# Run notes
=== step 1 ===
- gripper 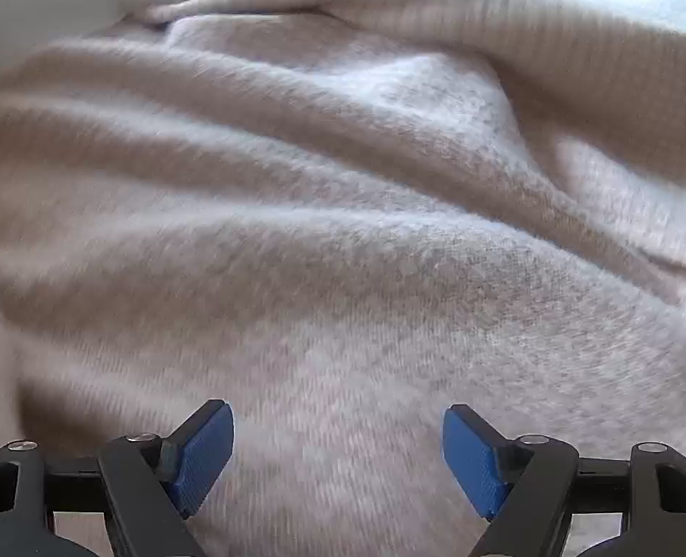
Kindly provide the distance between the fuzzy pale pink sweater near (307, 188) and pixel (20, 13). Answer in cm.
28.6 cm
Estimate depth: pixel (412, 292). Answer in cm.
23.8 cm
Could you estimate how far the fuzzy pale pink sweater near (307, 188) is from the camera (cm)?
27.5 cm
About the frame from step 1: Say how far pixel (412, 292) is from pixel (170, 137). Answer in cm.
15.6 cm
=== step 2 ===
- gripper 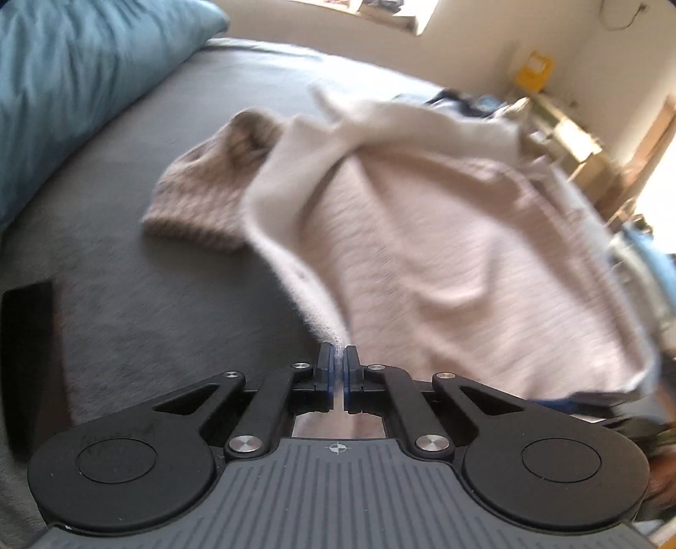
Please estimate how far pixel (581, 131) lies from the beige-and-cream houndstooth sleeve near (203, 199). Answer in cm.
182.4 cm
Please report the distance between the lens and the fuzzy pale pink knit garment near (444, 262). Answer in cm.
35.7 cm
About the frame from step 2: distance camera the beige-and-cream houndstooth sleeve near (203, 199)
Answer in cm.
29.5 cm
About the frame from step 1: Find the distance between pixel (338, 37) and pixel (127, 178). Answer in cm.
20.0 cm
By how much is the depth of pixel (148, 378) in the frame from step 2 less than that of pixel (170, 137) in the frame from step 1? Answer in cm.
7.9 cm
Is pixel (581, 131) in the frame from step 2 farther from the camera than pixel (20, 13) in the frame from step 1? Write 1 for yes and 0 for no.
1
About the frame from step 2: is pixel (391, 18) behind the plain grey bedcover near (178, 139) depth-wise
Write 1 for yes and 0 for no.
1
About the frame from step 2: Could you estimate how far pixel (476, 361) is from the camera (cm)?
29.0 cm
